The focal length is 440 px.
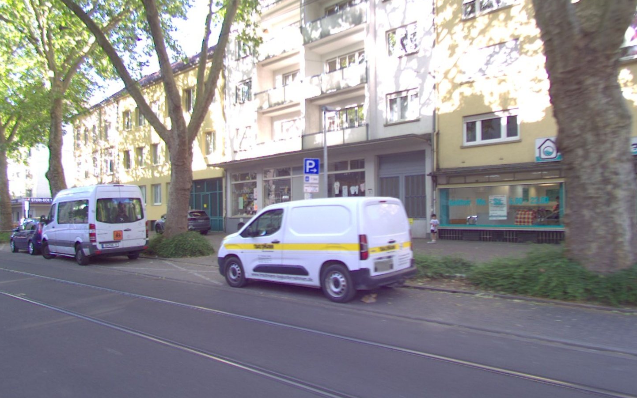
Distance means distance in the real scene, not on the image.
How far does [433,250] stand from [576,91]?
14.9 ft

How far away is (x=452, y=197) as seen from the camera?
842 inches

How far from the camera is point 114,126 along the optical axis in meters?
42.9

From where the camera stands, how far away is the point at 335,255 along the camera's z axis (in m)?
7.47

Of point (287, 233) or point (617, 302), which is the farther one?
point (287, 233)

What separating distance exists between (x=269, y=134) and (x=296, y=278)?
71.5 feet

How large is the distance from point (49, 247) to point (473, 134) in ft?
67.5

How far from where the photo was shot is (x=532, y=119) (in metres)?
18.0

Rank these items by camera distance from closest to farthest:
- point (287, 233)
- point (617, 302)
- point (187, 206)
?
1. point (617, 302)
2. point (287, 233)
3. point (187, 206)

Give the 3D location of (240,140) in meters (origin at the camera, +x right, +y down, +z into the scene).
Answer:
(-5.33, -3.92, 30.16)

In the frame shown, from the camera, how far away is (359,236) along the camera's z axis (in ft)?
23.7

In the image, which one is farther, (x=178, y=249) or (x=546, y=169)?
(x=546, y=169)

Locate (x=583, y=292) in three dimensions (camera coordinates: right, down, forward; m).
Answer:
(4.01, 1.38, 6.81)

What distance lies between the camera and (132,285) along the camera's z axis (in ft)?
32.2

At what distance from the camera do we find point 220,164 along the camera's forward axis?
1229 inches

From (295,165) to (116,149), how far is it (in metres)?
24.4

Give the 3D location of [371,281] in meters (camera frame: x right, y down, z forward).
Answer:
(0.85, 1.31, 7.20)

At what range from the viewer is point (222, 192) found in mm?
37100

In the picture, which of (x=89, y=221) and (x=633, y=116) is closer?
(x=633, y=116)

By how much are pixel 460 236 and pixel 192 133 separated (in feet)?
39.7

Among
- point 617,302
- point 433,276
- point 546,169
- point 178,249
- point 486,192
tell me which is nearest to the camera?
point 617,302

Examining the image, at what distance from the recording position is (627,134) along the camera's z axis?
6.87m

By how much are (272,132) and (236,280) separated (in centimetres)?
2080
